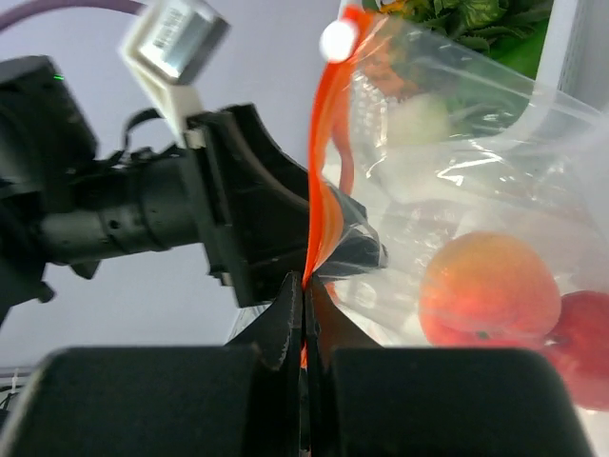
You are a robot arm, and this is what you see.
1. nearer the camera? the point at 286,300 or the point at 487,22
the point at 286,300
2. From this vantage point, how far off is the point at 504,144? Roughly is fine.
269 millimetres
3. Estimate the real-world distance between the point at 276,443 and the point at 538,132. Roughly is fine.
284 millimetres
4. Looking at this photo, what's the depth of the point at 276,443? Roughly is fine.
60 millimetres
